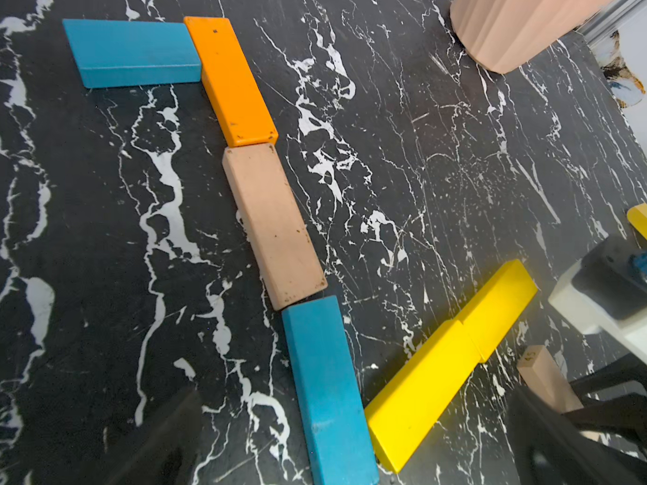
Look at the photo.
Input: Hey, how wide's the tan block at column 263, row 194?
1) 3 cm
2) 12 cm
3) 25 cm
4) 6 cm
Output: 1) 3 cm
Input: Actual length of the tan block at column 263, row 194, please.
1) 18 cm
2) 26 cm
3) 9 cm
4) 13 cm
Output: 3) 9 cm
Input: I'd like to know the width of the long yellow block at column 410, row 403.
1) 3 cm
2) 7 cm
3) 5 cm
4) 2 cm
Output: 1) 3 cm
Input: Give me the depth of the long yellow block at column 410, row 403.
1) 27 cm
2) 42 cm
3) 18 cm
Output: 3) 18 cm
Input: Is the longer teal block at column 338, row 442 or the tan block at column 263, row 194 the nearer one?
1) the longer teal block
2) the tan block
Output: 1) the longer teal block
